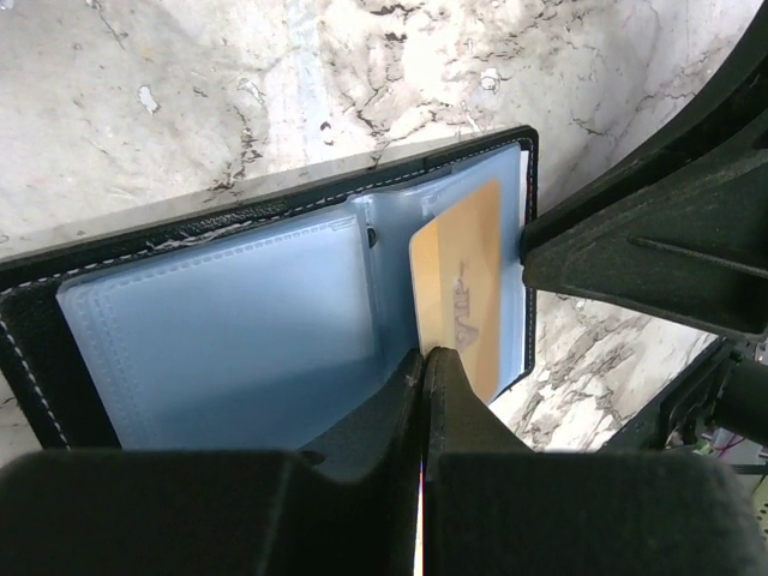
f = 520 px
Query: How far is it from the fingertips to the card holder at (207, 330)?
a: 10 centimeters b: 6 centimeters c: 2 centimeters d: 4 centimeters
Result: b: 6 centimeters
